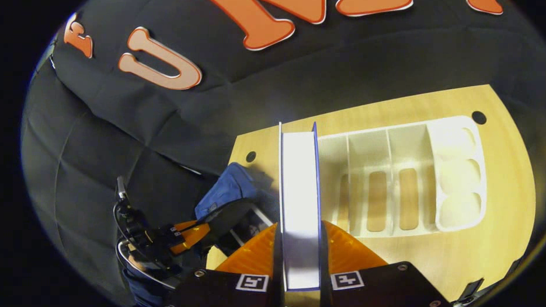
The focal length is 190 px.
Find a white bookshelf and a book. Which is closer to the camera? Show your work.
White bookshelf: at (404, 175), depth ~ 41.3 cm
Book: at (300, 193), depth ~ 15.0 cm
Compare the depths: 15.0 < 41.3
Closer: book
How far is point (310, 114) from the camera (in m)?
0.683
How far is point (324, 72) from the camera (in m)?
0.449
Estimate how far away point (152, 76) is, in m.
0.430
